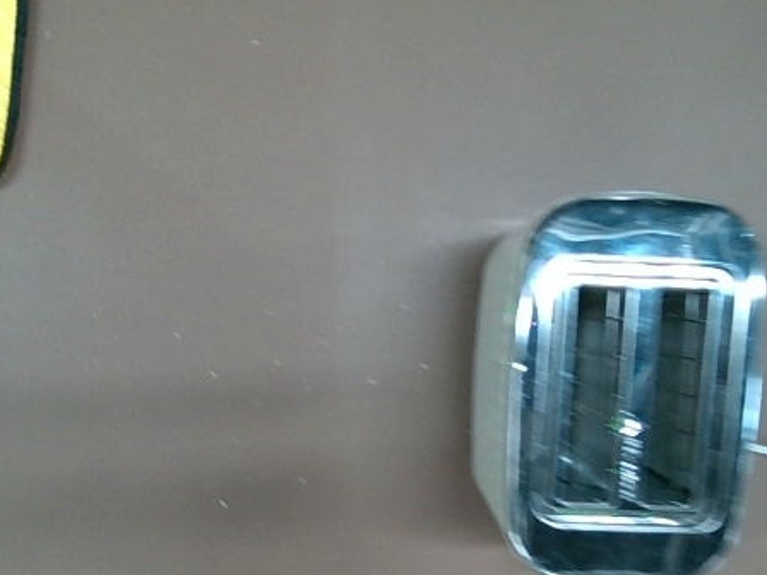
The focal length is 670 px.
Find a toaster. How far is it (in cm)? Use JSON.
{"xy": [627, 411], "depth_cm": 41.2}
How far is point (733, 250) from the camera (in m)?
0.399
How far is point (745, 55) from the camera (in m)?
0.560
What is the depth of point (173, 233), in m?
0.577
